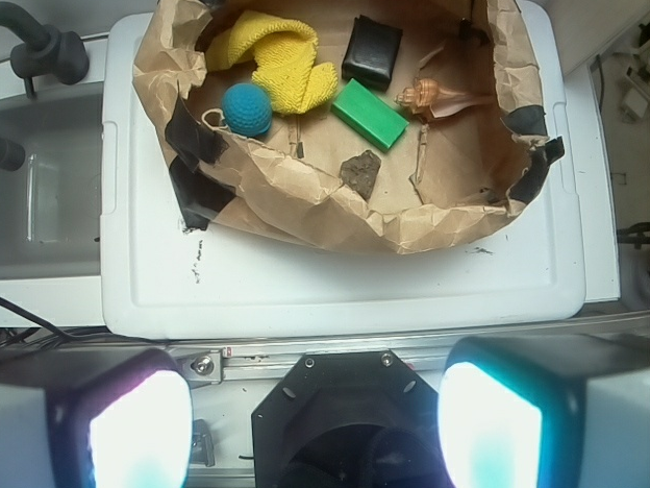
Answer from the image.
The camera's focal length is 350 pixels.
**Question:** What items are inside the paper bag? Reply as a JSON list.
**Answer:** ["yellow cloth", "blue ball", "black object", "green block", "seashell", "rock"]

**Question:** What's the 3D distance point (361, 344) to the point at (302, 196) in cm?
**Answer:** Roughly 15.7 centimeters

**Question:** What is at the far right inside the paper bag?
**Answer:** A spiral seashell

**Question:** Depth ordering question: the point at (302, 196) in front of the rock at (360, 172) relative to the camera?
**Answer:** Yes

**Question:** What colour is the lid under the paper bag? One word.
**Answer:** White

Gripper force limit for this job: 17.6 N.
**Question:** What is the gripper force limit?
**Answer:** The gripper force limit is 17.6 N.

